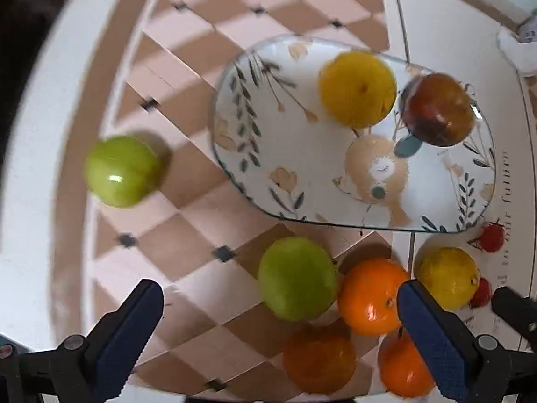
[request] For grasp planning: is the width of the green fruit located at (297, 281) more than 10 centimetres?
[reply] No.
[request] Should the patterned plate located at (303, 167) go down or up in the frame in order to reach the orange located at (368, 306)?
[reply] Down.
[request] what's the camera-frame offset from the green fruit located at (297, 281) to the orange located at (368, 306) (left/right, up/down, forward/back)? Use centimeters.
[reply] 5.1 centimetres right, 2.4 centimetres down and 0.8 centimetres forward.
